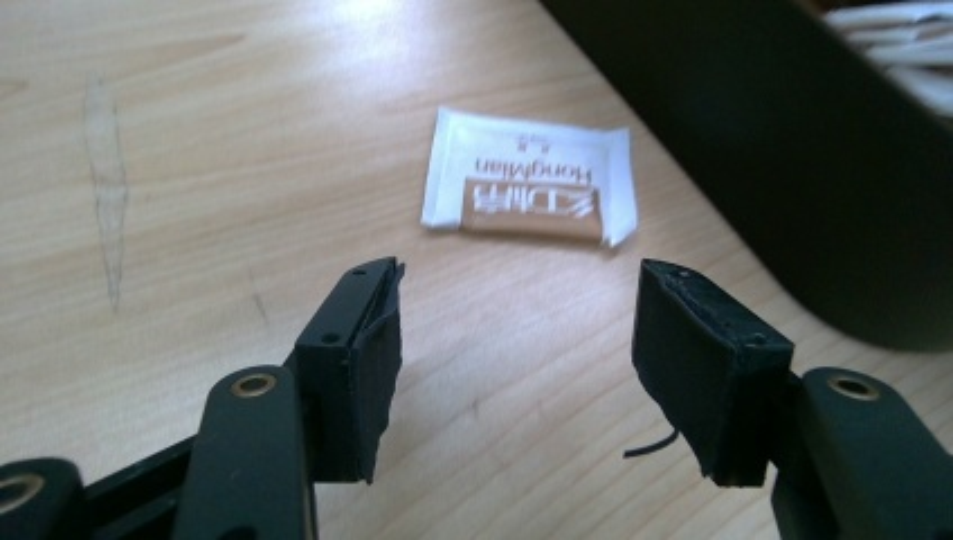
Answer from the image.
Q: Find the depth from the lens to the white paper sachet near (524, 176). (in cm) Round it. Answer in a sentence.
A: The estimated depth of the white paper sachet near (524, 176) from the camera is 16 cm.
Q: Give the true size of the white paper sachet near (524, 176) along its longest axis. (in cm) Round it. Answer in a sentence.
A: The overall length of the white paper sachet near (524, 176) works out to 7 cm.
